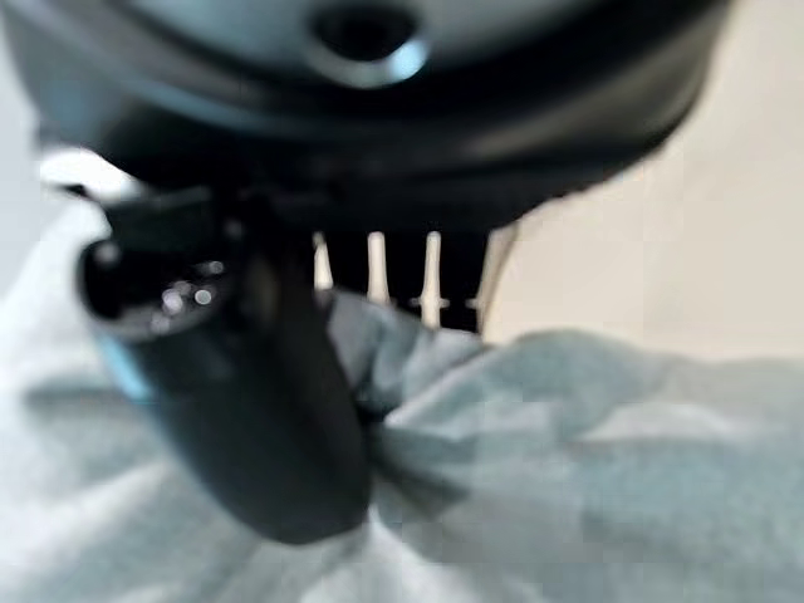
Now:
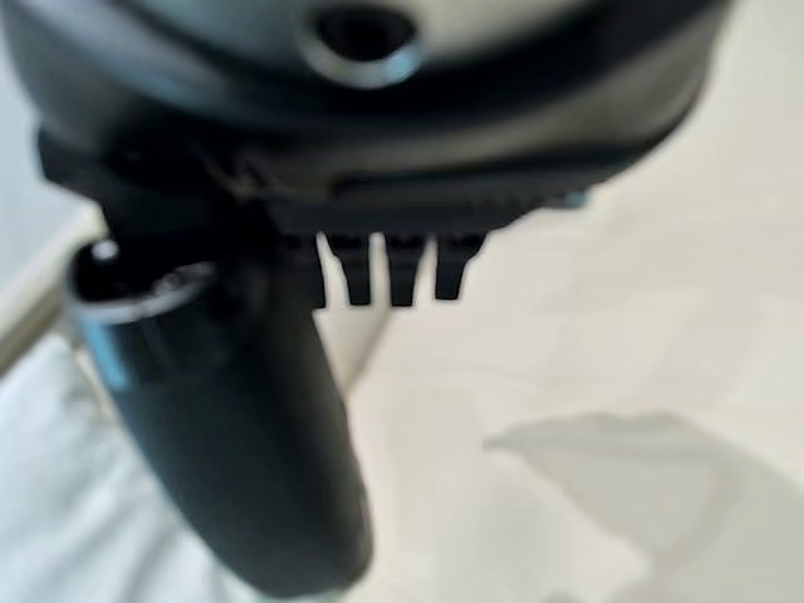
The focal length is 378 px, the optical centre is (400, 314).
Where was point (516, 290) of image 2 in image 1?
[614, 249]
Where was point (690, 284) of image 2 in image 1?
[772, 223]
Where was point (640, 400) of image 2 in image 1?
[733, 332]
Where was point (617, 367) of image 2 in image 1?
[712, 307]
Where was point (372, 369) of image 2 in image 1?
[498, 337]
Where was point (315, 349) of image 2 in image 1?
on the gripper
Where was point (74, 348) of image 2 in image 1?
hidden
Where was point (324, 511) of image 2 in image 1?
on the gripper
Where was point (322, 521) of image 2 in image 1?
on the gripper
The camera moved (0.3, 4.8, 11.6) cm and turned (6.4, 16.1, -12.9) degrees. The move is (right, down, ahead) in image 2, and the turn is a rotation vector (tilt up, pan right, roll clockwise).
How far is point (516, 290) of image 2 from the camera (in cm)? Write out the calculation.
Match in image 1: (614, 249)
Lens distortion: small
Corrected for the turn = (614, 249) rotated by (-6.4, -16.1, 12.9) degrees = (493, 329)
Disparity in y = 329 - 290 = 39 px
Pixels from centre = 329 - 314 = 15 px
Depth = (focal length × move down - pixels from centre × move ahead) / disparity = (378 × 4.8 - 15 × 11.6) / 39 = (1814.4 - 174) / 39 = 1640.4 / 39 = 42.1 cm
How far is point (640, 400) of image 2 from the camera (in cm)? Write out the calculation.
Match in image 1: (733, 332)
Lens distortion: small
Corrected for the turn = (733, 332) rotated by (-6.4, -16.1, 12.9) degrees = (569, 420)
Disparity in x = 569 - 640 = -71 px
Pixels from centre = 569 - 400 = 169 px
Depth = (focal length × move right - pixels from centre × move ahead) / disparity = (378 × 0.3 - 169 × 11.6) / (-71) = (113.4 - 1960.4) / (-71) = -1847 / (-71) = 26.0 cm
